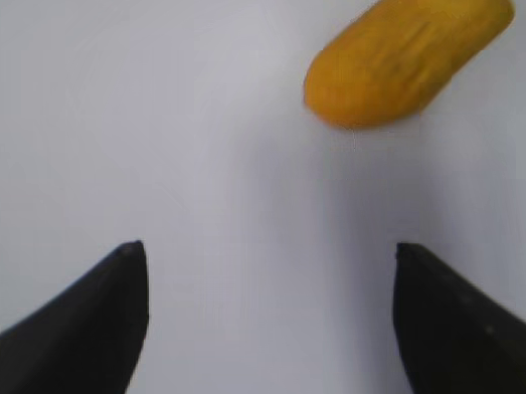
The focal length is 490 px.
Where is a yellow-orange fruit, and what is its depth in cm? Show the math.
Pixel: (408, 48)
Edges: (369, 9), (442, 88)
Span in pixels = √((442 - 369)² + (88 - 9)²) = 108 px
Physical span ≈ 5.3 cm
Depth = focal length × physical span / span in pixels = 490 × 5.3 / 108 = 24.0 cm
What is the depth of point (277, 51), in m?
0.295
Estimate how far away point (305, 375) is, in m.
0.325
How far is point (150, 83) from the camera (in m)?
0.306
